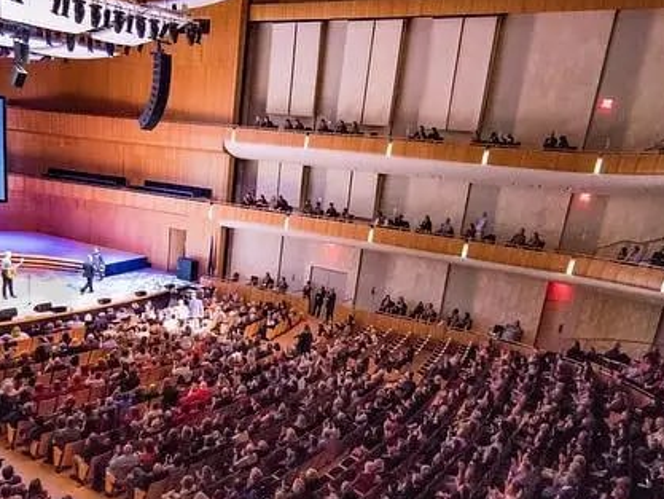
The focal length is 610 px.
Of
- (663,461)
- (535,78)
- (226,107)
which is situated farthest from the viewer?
(226,107)

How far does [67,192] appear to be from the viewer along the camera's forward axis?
22.4m

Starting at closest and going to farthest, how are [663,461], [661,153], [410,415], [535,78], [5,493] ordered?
1. [5,493]
2. [663,461]
3. [410,415]
4. [661,153]
5. [535,78]

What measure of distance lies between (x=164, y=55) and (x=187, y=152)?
644 centimetres

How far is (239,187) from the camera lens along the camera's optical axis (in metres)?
21.3

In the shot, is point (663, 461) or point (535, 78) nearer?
point (663, 461)

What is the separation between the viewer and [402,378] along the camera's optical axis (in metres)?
12.5

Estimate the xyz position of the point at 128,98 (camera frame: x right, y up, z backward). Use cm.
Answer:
(-725, 520, -2278)

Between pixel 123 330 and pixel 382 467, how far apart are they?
7.77m

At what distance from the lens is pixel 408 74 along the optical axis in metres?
18.5

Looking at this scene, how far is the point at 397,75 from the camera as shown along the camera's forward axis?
18.5m

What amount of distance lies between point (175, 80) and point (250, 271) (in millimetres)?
7176

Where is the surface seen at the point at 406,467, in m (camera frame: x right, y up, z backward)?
(1.11, -3.22, -8.42)

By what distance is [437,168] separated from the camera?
54.1 ft

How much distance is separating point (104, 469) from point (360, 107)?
13911mm

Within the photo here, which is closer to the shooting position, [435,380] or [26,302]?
[435,380]

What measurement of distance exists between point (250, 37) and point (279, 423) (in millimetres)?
15294

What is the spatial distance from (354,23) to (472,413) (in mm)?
13225

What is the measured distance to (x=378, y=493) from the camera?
7603mm

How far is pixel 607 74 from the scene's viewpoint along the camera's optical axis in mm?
15772

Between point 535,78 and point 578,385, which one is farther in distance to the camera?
point 535,78

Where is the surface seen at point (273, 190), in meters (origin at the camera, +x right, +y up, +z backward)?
(-1.92, 1.79, -20.93)

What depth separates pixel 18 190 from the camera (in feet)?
73.8
